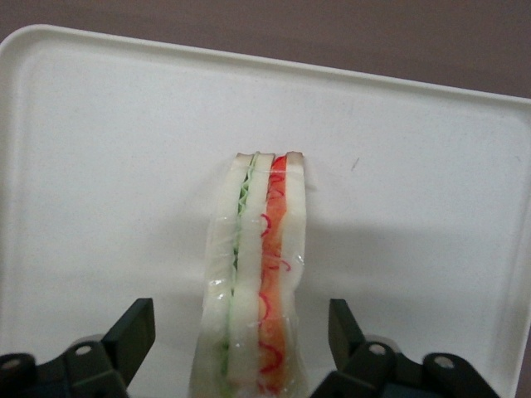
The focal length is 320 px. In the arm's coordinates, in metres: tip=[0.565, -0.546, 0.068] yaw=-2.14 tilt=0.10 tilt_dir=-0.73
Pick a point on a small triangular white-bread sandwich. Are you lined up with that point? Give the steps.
Small triangular white-bread sandwich: pixel (256, 282)
Going straight down, the gripper lands at: (243, 306)
Error right in the image ≈ 0.007 m
Error up in the image ≈ 0.017 m
Image right, in the arm's axes = (cos(yaw), sin(yaw)) = (cos(-2.14), sin(-2.14)) = (-0.539, -0.842)
Image up, in the arm's axes = (-sin(yaw), cos(yaw)) = (0.842, -0.539)
Move = error right * image right + error up * image up = 0.007 * (-0.539, -0.842) + 0.017 * (0.842, -0.539) = (0.011, -0.015) m
Target = tip + move = (0.565, -0.546) + (0.011, -0.015) = (0.576, -0.561) m
Length of the move = sqrt(0.011^2 + (-0.015)^2) = 0.019 m
Lined up (within 0.02 m)? 0.019 < 0.02, so yes
